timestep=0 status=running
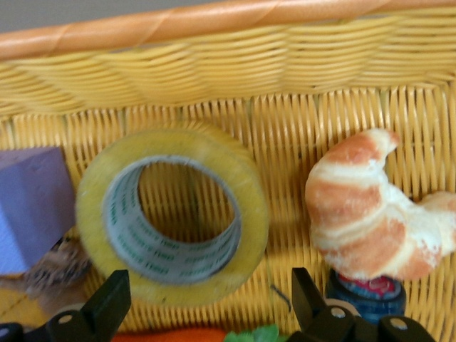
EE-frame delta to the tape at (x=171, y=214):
Left by 3.2 centimetres; up by 2.3 centimetres; forward by 4.6 centimetres
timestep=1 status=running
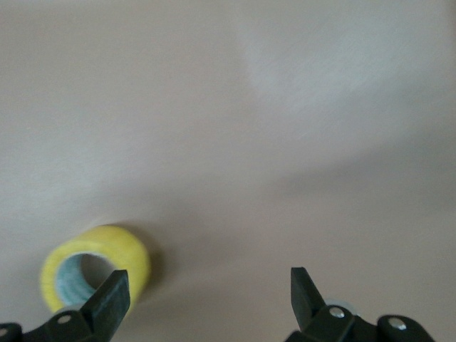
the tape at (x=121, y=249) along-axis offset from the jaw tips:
15.0 centimetres
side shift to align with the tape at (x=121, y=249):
Left by 11.3 centimetres
